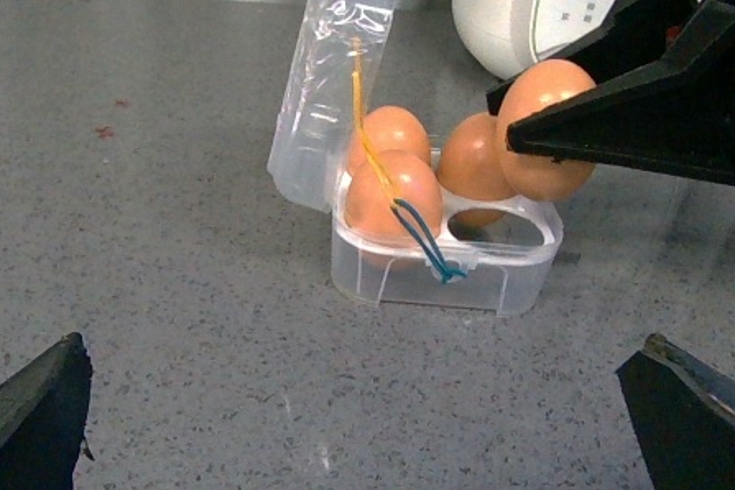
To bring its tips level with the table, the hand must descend 0.110 metres.
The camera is 0.181 metres above the table.
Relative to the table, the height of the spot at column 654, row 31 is 0.115 metres.
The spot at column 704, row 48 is 0.125 metres above the table.
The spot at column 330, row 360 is 0.000 metres above the table.
